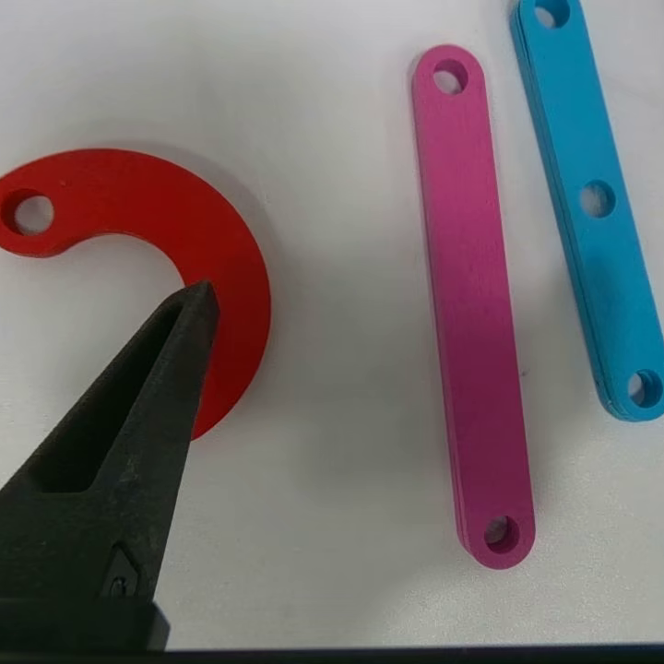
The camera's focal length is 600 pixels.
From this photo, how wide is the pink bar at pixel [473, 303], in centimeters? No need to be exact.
2 centimeters
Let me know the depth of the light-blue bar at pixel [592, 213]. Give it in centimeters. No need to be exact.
16 centimeters
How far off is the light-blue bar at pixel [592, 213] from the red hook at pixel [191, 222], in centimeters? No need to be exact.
10 centimeters
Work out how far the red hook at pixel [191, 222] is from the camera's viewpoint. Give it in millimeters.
135 millimeters
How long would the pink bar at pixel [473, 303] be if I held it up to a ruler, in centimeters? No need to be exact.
13 centimeters
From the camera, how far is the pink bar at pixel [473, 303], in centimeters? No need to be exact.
15 centimeters
